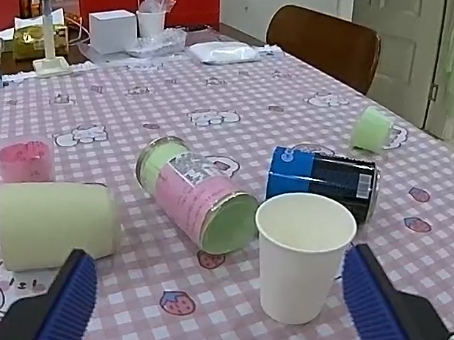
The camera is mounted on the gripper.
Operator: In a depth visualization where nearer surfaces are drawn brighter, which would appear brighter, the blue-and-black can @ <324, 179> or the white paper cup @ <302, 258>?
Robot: the white paper cup
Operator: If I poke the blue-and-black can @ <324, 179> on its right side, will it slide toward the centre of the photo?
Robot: yes
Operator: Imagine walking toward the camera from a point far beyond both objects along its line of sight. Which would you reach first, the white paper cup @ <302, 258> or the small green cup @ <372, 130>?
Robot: the small green cup
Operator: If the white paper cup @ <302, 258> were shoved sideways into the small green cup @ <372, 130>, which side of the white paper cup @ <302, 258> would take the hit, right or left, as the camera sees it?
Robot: right
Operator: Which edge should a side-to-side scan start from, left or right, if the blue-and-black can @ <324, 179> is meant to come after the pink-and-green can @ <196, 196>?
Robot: left
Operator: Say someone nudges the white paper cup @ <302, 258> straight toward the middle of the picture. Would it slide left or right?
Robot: left
